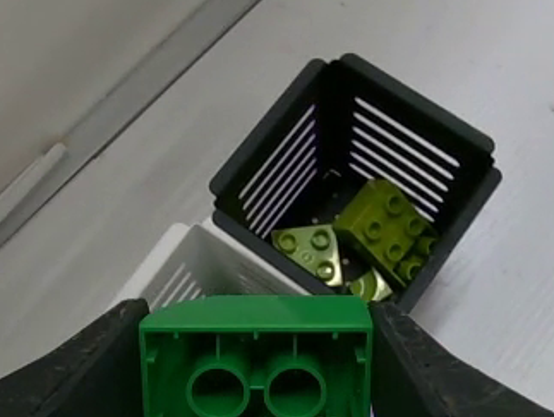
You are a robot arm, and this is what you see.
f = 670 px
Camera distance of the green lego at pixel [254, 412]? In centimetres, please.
about 13.5 cm
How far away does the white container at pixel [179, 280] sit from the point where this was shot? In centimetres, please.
about 26.4 cm
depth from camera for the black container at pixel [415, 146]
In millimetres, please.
about 277 mm
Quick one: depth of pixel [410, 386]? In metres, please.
about 0.099 m
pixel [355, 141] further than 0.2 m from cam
yes
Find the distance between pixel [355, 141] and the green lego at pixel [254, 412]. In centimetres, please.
about 19.6 cm
